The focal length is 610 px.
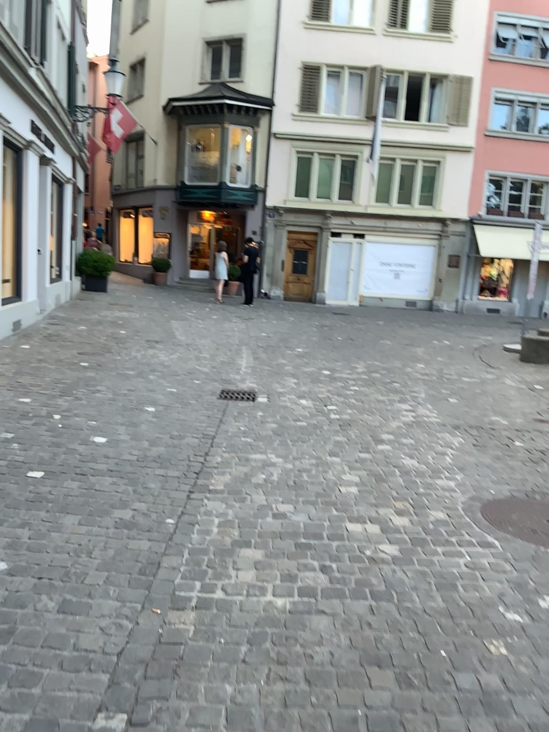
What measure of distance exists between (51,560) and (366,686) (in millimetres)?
1407

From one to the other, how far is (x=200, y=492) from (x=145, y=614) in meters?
1.23

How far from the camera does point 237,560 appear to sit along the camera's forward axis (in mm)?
2729

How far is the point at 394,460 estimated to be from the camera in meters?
4.22

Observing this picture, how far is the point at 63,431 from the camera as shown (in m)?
4.28

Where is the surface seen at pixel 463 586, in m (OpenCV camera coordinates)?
(0.81, 0.98, 2.62)

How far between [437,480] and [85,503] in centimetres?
214

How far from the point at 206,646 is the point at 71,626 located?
49 cm

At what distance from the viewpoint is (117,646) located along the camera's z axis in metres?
2.08

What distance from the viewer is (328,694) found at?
6.22 ft

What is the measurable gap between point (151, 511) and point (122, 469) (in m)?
0.64

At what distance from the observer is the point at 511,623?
2352mm

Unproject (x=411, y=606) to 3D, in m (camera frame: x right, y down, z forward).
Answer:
(0.55, 0.99, 2.44)

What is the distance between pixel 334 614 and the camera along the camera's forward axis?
2.35m

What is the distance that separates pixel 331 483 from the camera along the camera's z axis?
3.75 meters

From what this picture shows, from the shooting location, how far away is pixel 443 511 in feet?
11.2

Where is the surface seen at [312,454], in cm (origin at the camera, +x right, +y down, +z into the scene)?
(27, 68, 427)
